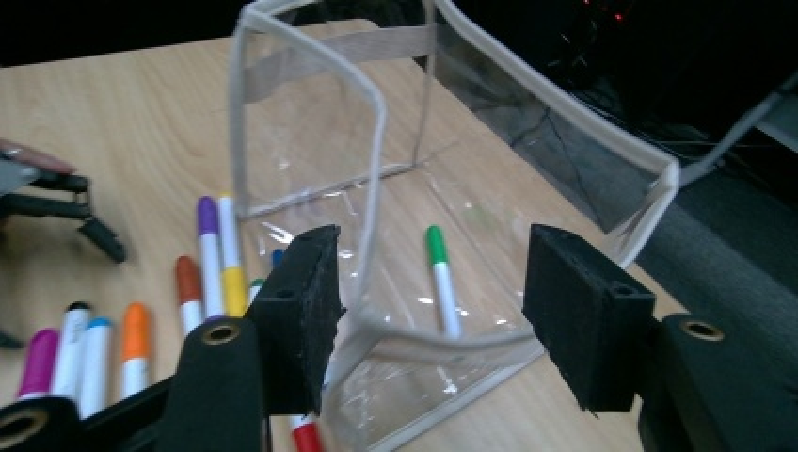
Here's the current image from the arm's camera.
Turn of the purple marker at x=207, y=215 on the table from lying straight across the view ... 73 deg
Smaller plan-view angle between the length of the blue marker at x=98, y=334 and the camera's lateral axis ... 71 deg
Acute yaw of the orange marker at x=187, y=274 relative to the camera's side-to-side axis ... 68 deg
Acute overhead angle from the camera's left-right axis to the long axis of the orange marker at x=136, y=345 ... 70 deg
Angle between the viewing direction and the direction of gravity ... 39 deg
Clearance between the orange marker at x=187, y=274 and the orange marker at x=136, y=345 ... 22 millimetres
